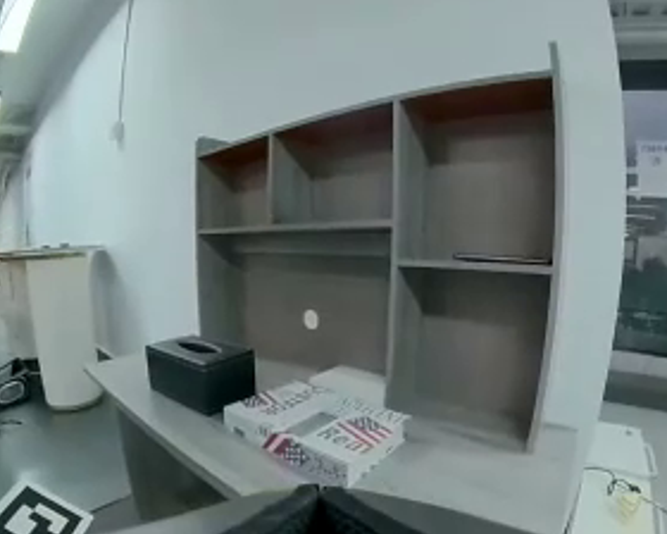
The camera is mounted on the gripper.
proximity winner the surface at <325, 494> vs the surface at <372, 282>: surface at <325, 494>
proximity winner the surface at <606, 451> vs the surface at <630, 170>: surface at <606, 451>
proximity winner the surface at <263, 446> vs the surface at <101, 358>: surface at <263, 446>
